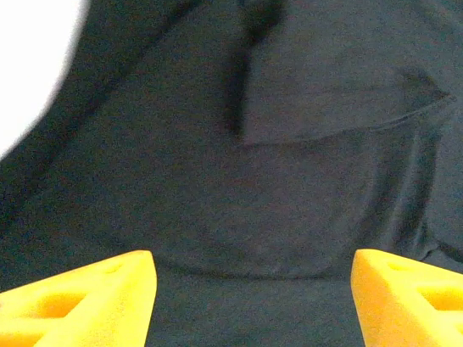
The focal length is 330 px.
Should the TCP slide left or right to align with the black cloth located at <273, 109>?
Answer: Right.
In the camera on the hand, the black cloth located at <273, 109> is how much up or down from the gripper center line? No need to be exact.
Answer: 13 millimetres up.
How much more must the gripper move forward for its fingers to be level with the black cloth located at <273, 109>? No need to be exact.
Answer: Roughly 94 millimetres.
